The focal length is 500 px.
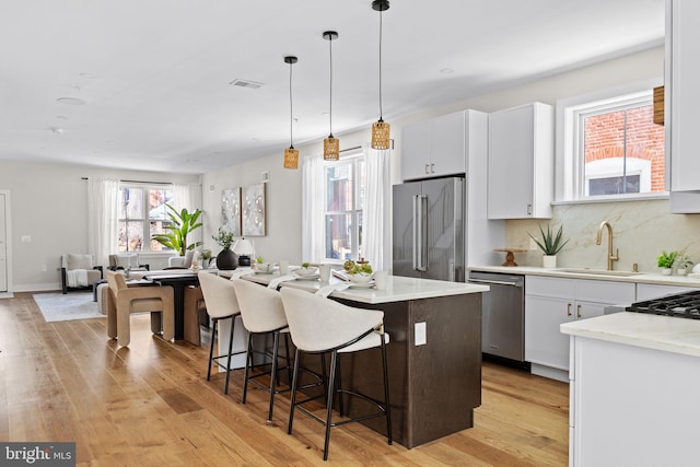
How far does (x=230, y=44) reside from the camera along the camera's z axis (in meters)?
3.83

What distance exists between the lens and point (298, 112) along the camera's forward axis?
19.4 ft

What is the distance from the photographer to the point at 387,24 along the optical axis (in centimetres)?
347

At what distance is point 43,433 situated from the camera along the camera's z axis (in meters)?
2.91

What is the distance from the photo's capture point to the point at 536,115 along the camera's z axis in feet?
14.4

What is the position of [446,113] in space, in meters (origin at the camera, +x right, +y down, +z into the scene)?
(1.07, -1.33, 5.56)

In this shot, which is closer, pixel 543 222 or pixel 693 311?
pixel 693 311

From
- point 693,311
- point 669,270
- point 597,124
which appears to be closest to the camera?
point 693,311

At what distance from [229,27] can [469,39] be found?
1746 mm

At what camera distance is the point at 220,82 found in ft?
15.8

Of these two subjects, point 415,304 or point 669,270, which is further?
point 669,270

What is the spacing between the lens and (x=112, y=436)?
9.41ft

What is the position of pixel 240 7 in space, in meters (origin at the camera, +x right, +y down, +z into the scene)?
(-0.70, -1.43, 3.20)

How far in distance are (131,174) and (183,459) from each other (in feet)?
31.8

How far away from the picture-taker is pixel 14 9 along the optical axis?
321cm

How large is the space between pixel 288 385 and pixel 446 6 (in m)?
2.87

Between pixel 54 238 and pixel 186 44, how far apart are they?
8.11 meters

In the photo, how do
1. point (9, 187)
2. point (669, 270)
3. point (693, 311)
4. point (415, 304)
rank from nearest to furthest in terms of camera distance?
point (693, 311) < point (415, 304) < point (669, 270) < point (9, 187)

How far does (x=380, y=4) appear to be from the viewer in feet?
10.4

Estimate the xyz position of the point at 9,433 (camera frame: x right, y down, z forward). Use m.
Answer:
(-1.95, 1.15, 2.89)

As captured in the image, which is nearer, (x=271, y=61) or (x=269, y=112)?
(x=271, y=61)

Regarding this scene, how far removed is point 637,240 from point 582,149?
943mm

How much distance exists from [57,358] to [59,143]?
4544 millimetres
